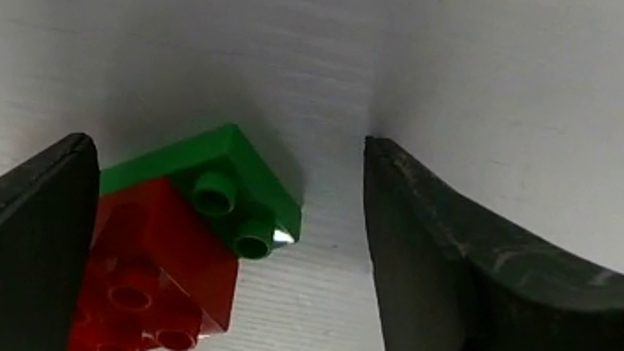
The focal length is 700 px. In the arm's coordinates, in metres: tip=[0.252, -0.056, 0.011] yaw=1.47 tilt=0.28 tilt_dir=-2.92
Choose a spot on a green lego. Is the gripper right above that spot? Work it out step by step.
Green lego: pixel (217, 169)
Spot straight below the gripper: (227, 152)
Gap right in the picture ≈ -0.001 m
Gap up in the picture ≈ 0.000 m
Picture right, in the arm's axes = (cos(yaw), sin(yaw)) = (cos(1.47), sin(1.47)) = (0.101, 0.995)
Picture up, in the arm's axes = (-sin(yaw), cos(yaw)) = (-0.995, 0.101)
Move = gap right * picture right + gap up * picture up = -0.001 * (0.101, 0.995) + 0.000 * (-0.995, 0.101) = (0.000, -0.001) m
Goal = tip + move = (0.252, -0.056) + (0.000, -0.001) = (0.252, -0.057) m
Distance to move = sqrt(0.000^2 + (-0.001)^2) = 0.001 m
Lined up (within 0.02 m)? 0.001 < 0.02, so yes
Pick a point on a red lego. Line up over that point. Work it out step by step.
Red lego: pixel (162, 275)
Spot straight below the gripper: (227, 152)
Gap right in the picture ≈ -0.011 m
Gap up in the picture ≈ -0.014 m
Picture right, in the arm's axes = (cos(yaw), sin(yaw)) = (cos(1.47), sin(1.47)) = (0.101, 0.995)
Picture up, in the arm's axes = (-sin(yaw), cos(yaw)) = (-0.995, 0.101)
Move = gap right * picture right + gap up * picture up = -0.011 * (0.101, 0.995) + (-0.014) * (-0.995, 0.101) = (0.013, -0.012) m
Goal = tip + move = (0.252, -0.056) + (0.013, -0.012) = (0.265, -0.068) m
Distance to move = sqrt(0.013^2 + (-0.012)^2) = 0.018 m
Lined up to begin with (within 0.02 m)? 0.018 < 0.02, so yes
